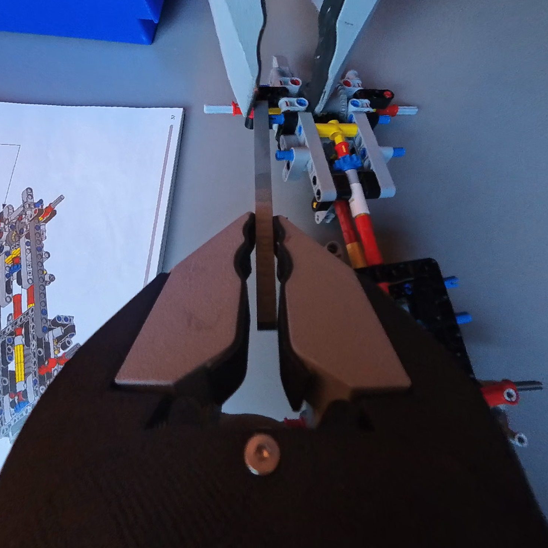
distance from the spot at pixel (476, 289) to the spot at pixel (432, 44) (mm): 171
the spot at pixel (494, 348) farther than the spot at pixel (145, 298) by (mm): 92
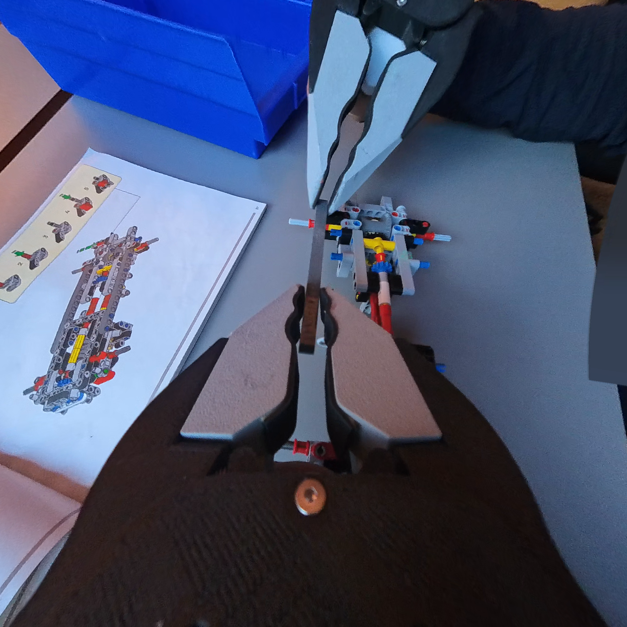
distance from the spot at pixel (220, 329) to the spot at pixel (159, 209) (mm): 138
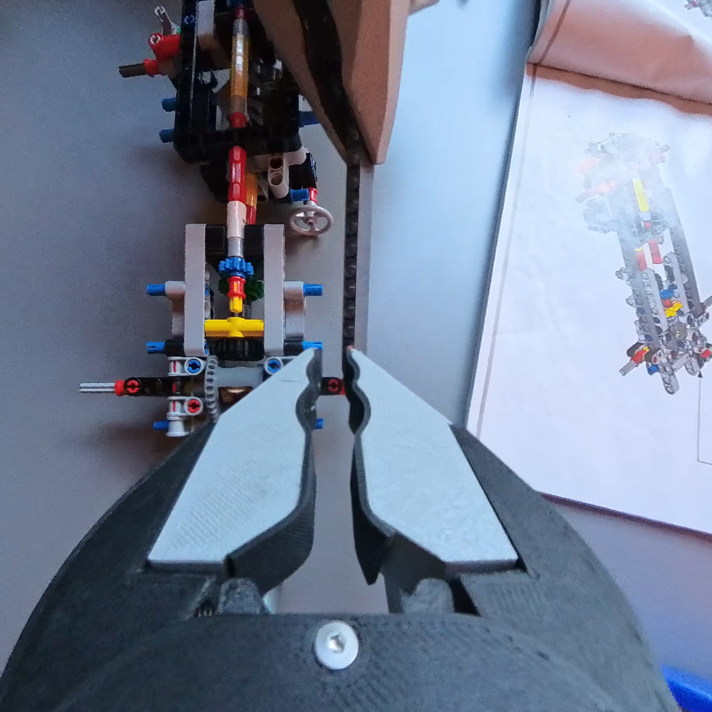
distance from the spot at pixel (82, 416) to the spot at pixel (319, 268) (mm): 141
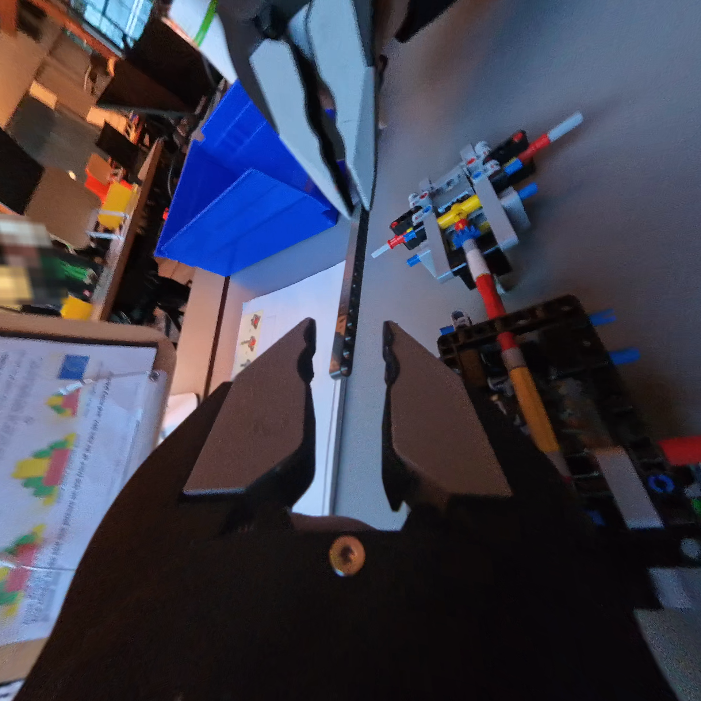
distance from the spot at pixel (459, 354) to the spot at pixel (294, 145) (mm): 153
